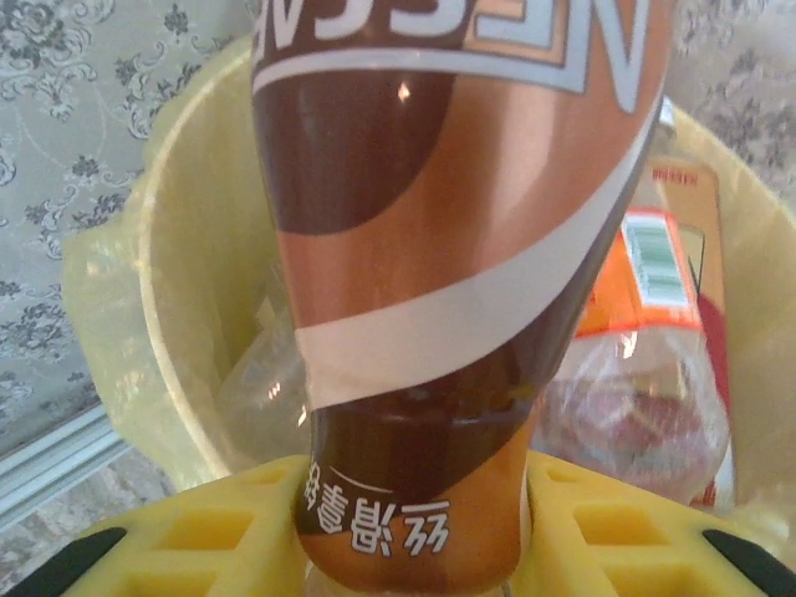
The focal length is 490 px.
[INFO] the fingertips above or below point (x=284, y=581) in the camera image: Above
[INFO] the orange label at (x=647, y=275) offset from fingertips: Right by 0.069m, up by 0.017m, forward by 0.063m
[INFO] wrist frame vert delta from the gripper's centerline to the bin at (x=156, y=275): Up by 0.024m
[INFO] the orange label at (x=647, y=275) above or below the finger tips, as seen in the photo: Above
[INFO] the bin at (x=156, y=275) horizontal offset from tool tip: Left by 0.065m
